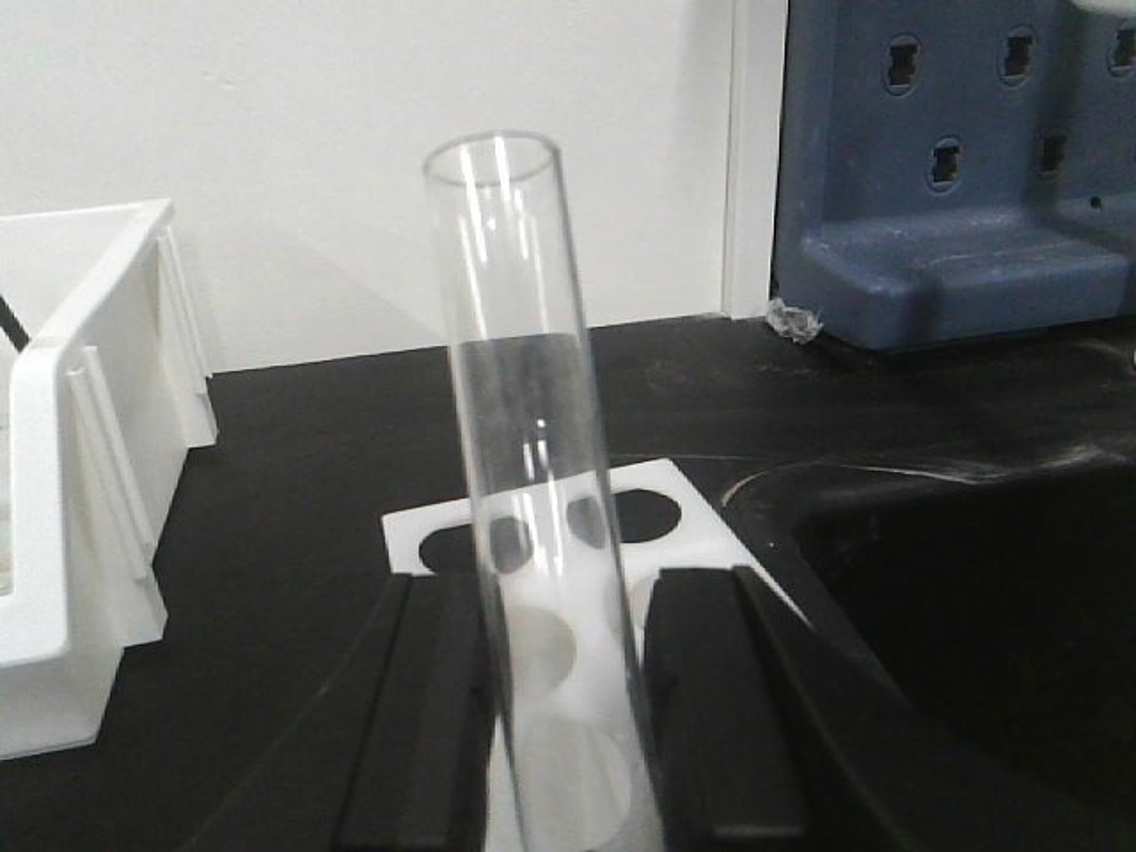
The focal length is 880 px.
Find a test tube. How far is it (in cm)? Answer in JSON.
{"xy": [554, 595], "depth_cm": 10.6}
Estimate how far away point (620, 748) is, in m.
0.11
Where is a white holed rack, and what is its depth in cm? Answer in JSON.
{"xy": [103, 403], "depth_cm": 26.3}
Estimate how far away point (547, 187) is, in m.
0.10
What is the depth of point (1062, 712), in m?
0.43
